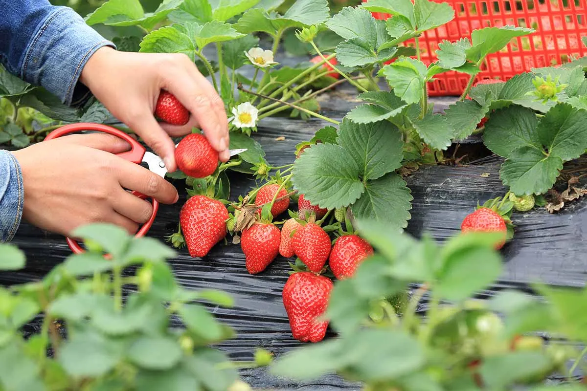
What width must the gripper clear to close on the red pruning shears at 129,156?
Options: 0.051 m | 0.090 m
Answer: 0.090 m
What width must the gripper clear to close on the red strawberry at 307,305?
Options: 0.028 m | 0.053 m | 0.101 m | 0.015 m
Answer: 0.028 m
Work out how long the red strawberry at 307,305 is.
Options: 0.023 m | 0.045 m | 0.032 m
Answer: 0.045 m
